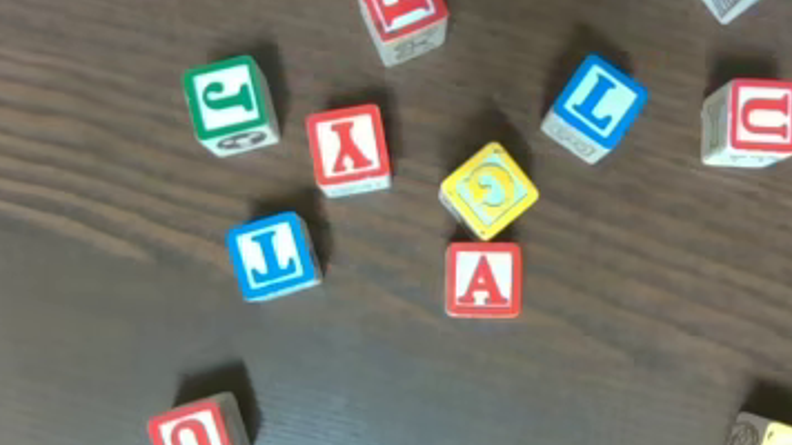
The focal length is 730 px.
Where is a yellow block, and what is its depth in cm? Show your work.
Position in the image: (488, 190)
Edge pixels: (459, 216), (517, 167)
Span in pixels = √((517 − 459)² + (216 − 167)²) = 76 px
Real span ≈ 3.1 cm
Distance = focal length × real span ÷ span in pixels = 730 × 3.1 ÷ 76 = 29.8 cm
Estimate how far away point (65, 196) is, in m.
0.32
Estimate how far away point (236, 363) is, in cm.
32.5
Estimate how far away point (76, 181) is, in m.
0.32
